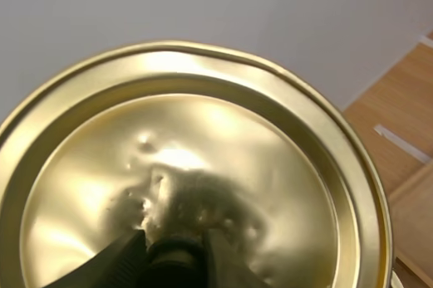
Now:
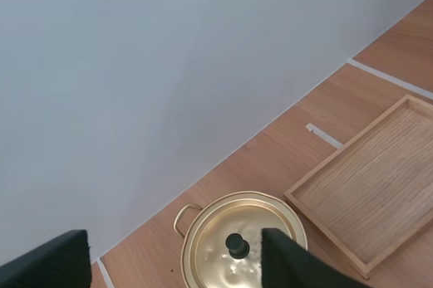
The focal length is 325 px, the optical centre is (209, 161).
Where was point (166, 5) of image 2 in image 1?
[227, 11]
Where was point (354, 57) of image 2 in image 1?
[429, 35]
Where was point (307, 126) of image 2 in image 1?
[376, 128]
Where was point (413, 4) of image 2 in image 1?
out of view
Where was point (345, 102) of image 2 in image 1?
[424, 98]
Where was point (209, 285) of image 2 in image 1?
out of view
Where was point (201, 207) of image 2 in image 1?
hidden
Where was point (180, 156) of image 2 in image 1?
hidden
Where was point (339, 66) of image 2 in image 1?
[411, 48]
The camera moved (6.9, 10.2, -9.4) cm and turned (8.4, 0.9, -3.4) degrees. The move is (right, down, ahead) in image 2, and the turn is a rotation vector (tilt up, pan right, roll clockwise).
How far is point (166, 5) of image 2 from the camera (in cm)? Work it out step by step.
Same point in image 1: (227, 11)
Lens distortion: small
With the camera's turn undone = (227, 11) rotated by (-8.4, -0.9, 3.4) degrees = (228, 67)
Disparity in x = 228 - 166 = 62 px
Pixels from centre = 228 - 209 = 19 px
Depth = (focal length · move right - pixels from centre · move ahead) / disparity = (325 · 6.9 - 19 · (-9.4)) / 62 = (2242.5 - (-178.6)) / 62 = 2421.1 / 62 = 39.0 cm
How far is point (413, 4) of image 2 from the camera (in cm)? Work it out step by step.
Same point in image 1: out of view, so can't triangulate
Depth ≈ 64.3 cm
